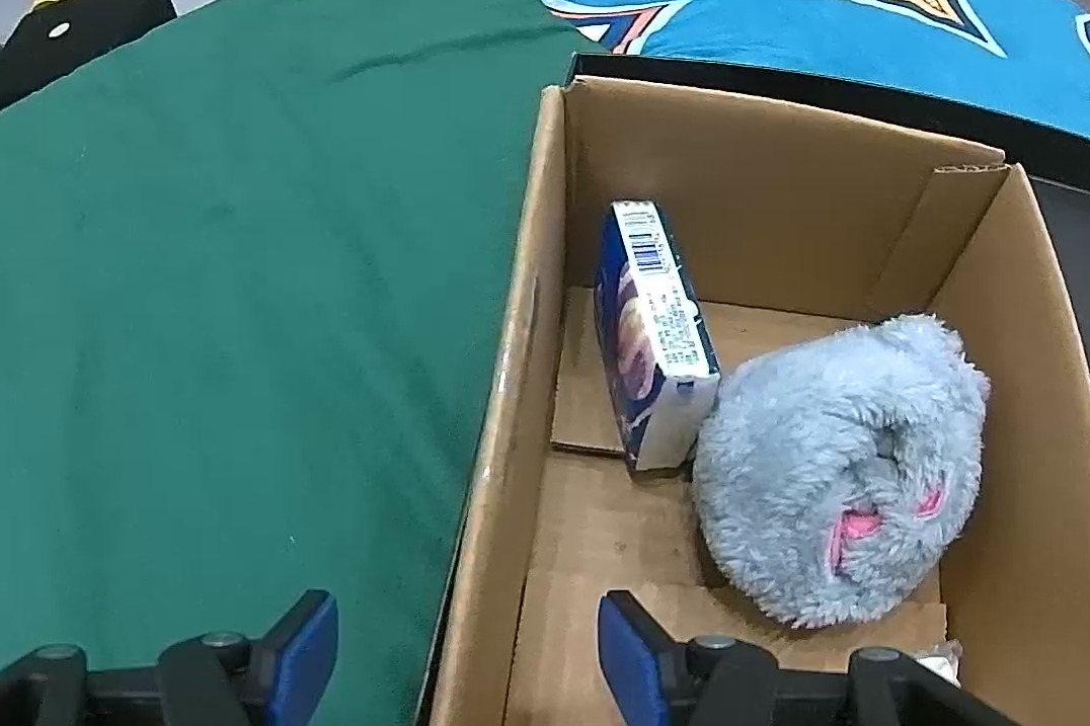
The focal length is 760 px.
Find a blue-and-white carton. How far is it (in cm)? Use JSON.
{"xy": [662, 371], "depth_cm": 18.7}
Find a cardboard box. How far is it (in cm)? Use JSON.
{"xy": [808, 220], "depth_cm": 21.5}
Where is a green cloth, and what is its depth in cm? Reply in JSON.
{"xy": [138, 371], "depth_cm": 30.2}
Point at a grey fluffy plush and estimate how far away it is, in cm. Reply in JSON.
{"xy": [836, 467], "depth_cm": 16.8}
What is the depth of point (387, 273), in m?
0.306
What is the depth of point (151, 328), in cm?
31.2
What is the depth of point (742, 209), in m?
0.219
